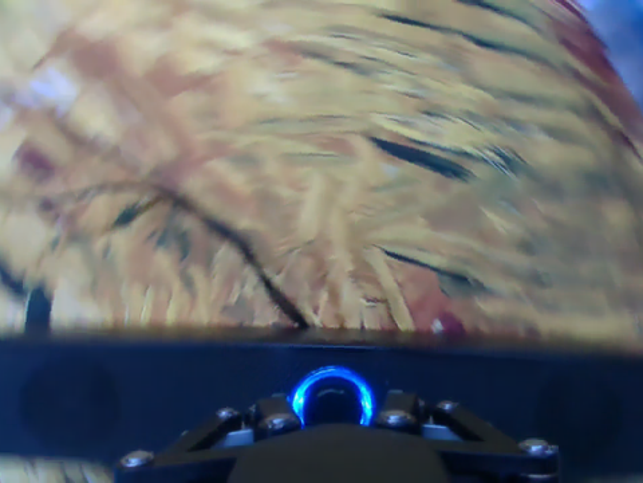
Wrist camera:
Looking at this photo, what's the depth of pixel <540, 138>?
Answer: 34.0 centimetres.
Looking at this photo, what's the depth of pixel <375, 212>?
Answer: 33.6 centimetres.
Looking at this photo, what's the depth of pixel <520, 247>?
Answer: 33.8 centimetres.
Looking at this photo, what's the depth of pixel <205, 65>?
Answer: 33.5 centimetres.
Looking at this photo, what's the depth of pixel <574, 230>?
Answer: 33.9 centimetres.
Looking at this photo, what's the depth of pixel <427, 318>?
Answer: 33.5 centimetres.
